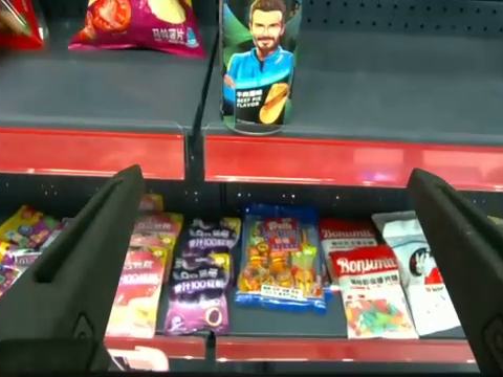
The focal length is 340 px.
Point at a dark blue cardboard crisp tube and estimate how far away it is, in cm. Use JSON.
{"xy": [260, 22], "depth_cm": 24.0}
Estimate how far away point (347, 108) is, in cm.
34.1
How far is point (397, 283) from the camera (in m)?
0.638
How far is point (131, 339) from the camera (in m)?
0.590
